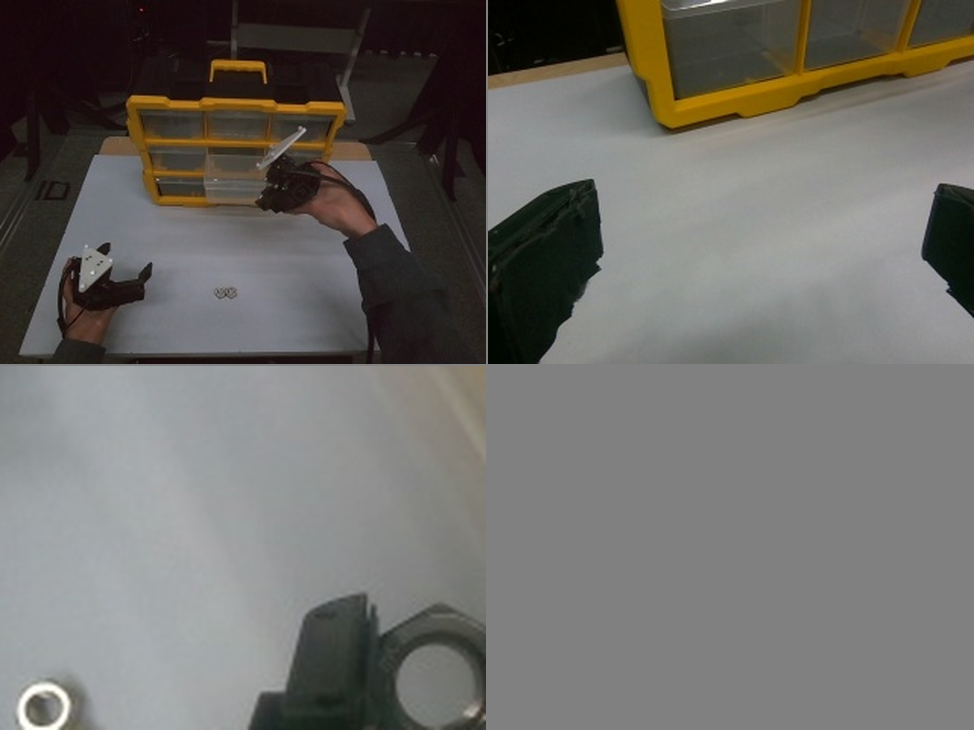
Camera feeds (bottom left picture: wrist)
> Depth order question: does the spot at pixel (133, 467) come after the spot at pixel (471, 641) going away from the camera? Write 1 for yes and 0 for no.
1
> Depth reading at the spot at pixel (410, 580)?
29.8 cm
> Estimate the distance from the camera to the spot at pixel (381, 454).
32.0 cm
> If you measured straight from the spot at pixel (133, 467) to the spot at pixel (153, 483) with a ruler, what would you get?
1.2 cm
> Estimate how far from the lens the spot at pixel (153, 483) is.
32.8 cm
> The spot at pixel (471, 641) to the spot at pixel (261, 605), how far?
21.4 cm
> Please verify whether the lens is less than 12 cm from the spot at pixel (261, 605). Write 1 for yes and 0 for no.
0
